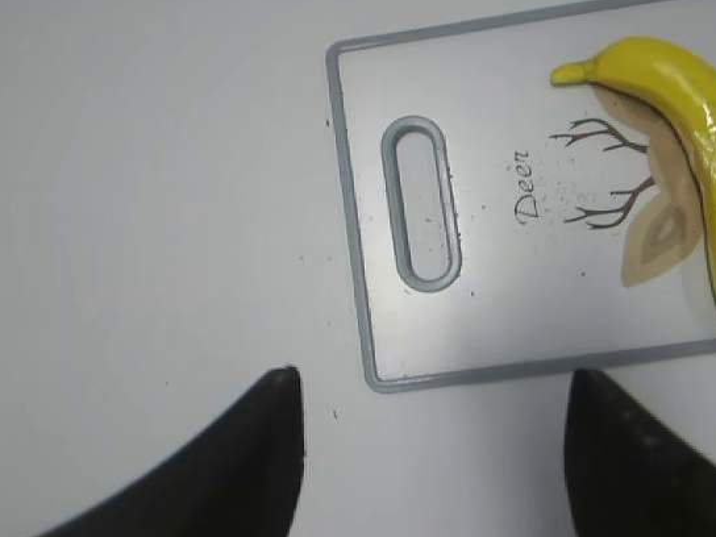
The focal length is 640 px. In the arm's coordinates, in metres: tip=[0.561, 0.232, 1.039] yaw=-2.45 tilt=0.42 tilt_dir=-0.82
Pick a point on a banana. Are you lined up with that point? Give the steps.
Banana: pixel (650, 69)
Going straight down, the gripper lands at: (439, 327)
Gap right in the image ≈ 0.118 m
Gap up in the image ≈ 0.147 m
Image right, in the arm's axes = (cos(yaw), sin(yaw)) = (cos(-2.45), sin(-2.45)) = (-0.770, -0.638)
Image up, in the arm's axes = (-sin(yaw), cos(yaw)) = (0.638, -0.770)
Move = gap right × image right + gap up × image up = 0.118 × (-0.770, -0.638) + 0.147 × (0.638, -0.770) = (0.003, -0.188) m
Goal = tip + move = (0.561, 0.232) + (0.003, -0.188) = (0.564, 0.044) m
Distance to move = √(0.003² + (-0.188)²) = 0.188 m
Lined up (within 0.02 m)? 0.188 ≥ 0.02, so no
